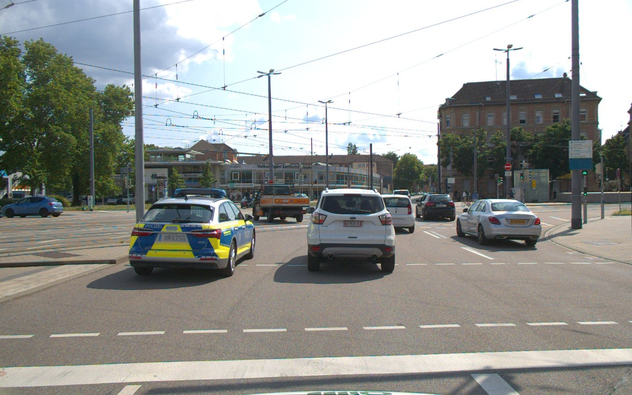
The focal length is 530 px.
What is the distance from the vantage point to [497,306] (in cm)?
743

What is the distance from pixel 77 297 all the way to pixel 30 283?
5.69 ft

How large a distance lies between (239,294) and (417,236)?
12.5 m

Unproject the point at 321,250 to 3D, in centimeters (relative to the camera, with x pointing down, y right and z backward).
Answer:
(102, 0, -1010)

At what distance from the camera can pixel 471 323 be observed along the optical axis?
21.5 feet

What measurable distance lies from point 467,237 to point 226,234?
1237cm

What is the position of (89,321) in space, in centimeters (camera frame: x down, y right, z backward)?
(146, -280, -643)

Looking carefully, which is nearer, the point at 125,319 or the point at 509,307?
the point at 125,319

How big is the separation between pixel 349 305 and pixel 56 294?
4470mm

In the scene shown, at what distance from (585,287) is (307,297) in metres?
4.93

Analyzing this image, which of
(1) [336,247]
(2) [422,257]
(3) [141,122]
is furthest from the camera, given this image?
(3) [141,122]

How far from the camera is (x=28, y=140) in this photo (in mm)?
67887

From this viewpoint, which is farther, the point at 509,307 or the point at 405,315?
the point at 509,307

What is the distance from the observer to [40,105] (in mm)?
61780

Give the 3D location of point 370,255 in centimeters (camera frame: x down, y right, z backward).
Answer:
(111, 94, -1011)

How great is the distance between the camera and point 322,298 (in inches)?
316

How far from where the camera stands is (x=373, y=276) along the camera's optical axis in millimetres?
10391

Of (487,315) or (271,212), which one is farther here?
(271,212)

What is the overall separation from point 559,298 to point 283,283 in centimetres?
451

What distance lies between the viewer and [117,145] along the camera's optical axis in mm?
74059

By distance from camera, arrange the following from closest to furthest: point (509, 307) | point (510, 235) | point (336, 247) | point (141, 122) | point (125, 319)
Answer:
point (125, 319), point (509, 307), point (336, 247), point (141, 122), point (510, 235)

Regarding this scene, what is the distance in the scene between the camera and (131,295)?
8.32m

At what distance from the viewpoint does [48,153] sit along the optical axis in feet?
222
